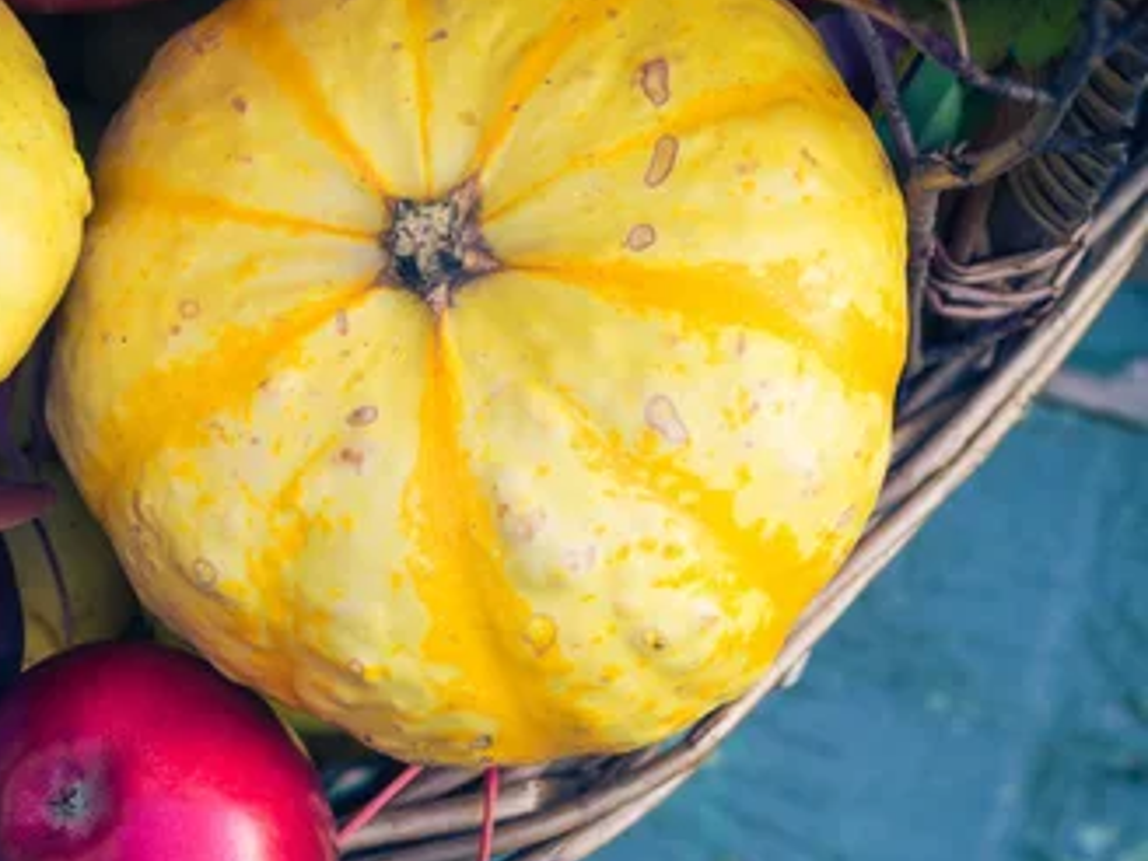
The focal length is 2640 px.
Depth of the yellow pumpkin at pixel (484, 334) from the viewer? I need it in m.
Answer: 0.417 metres
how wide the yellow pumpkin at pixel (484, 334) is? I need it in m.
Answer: 0.138 metres
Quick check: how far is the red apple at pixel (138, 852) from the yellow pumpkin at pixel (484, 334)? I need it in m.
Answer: 0.101 metres
